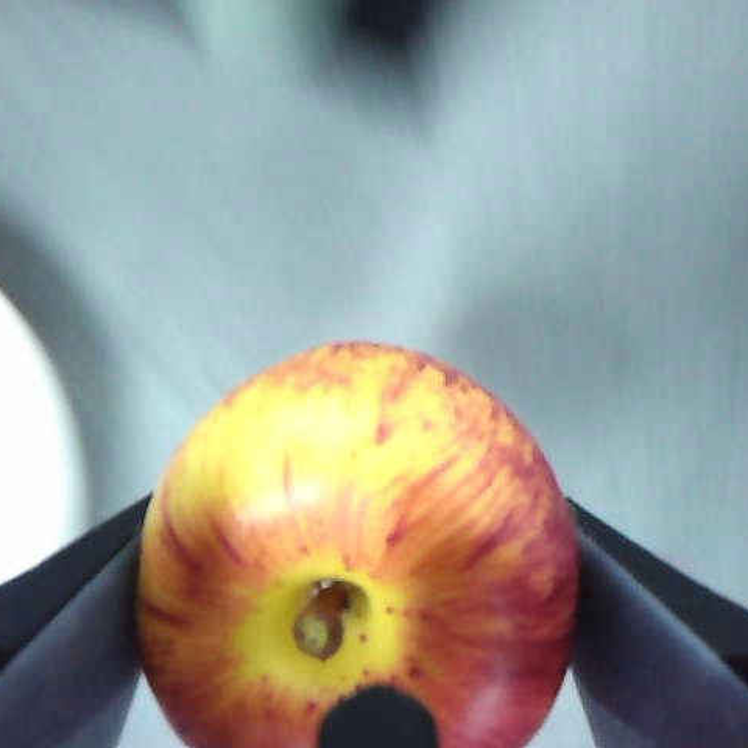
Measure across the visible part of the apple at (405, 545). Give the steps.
Actual size ≈ 6.3 cm
Opposite edges: (142, 545), (577, 545)
Apparent size = 577 − 142 = 435 px
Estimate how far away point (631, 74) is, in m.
0.239
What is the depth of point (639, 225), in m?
0.238
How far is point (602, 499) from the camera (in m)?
0.234
